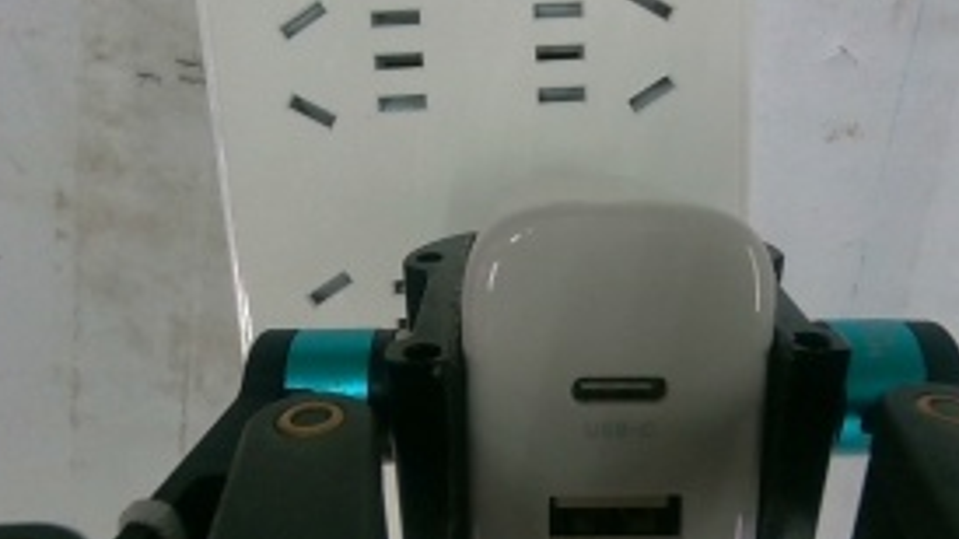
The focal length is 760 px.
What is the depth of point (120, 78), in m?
0.146
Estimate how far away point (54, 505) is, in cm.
16.5
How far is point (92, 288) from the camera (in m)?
0.155
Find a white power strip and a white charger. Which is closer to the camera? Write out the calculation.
White power strip: pixel (460, 61), depth ≈ 11.9 cm
White charger: pixel (621, 295), depth ≈ 8.6 cm
Depths: 8.6 < 11.9
Closer: white charger
